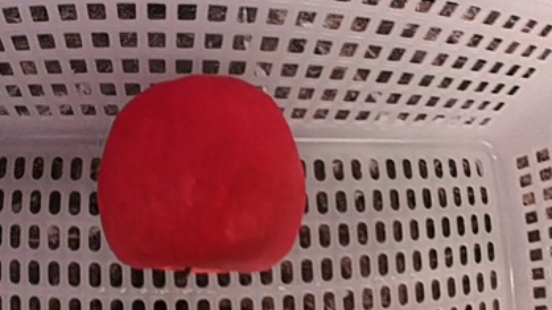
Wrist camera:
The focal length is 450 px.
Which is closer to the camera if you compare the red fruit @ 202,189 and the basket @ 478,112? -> The red fruit
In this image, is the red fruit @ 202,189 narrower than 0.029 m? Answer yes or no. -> No
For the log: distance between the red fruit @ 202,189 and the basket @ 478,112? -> 0.156 m
